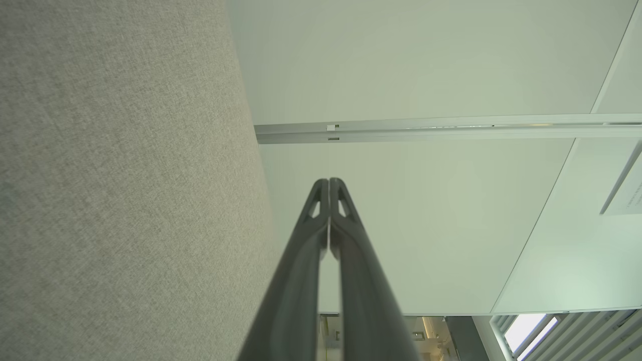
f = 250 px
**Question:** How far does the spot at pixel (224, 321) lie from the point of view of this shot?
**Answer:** It's 0.276m away.

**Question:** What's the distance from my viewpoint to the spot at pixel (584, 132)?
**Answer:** Close to 0.614m.

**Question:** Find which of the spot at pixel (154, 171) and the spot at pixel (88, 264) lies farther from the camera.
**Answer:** The spot at pixel (154, 171).

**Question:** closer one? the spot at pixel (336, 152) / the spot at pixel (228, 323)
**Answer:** The spot at pixel (228, 323) is closer to the camera.

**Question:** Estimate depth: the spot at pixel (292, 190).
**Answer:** Estimated at 0.842m.

